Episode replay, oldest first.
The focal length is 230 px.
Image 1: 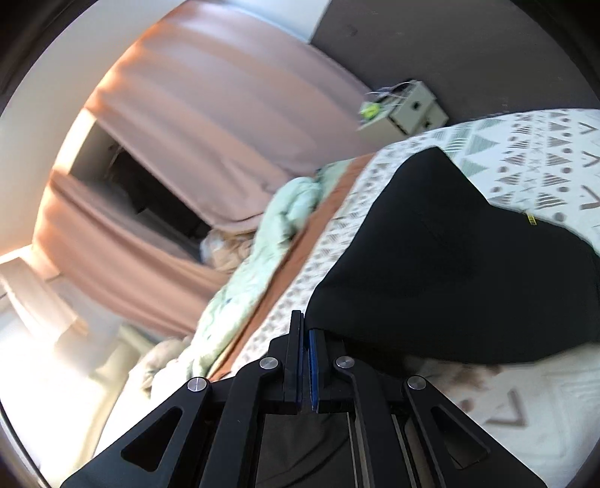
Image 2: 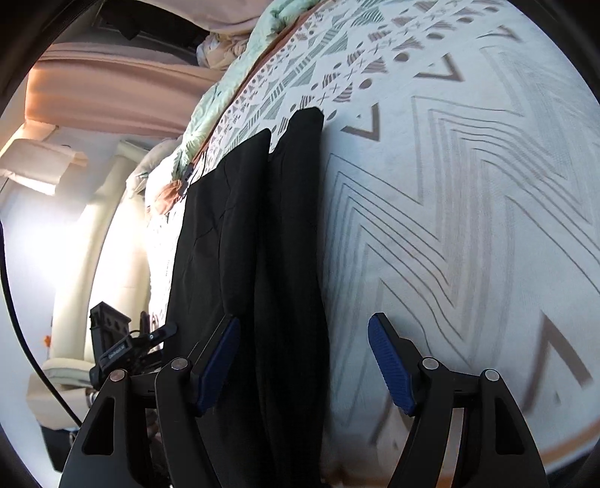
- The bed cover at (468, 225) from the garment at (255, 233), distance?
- 13.2 centimeters
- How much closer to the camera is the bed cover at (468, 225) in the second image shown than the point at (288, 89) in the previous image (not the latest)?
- 114.4 centimeters
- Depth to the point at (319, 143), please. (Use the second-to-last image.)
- 139.3 centimeters
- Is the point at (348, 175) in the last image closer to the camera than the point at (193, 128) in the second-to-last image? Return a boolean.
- True
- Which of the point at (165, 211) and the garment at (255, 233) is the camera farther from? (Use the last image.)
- The point at (165, 211)
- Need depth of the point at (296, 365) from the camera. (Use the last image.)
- 12.5 centimeters
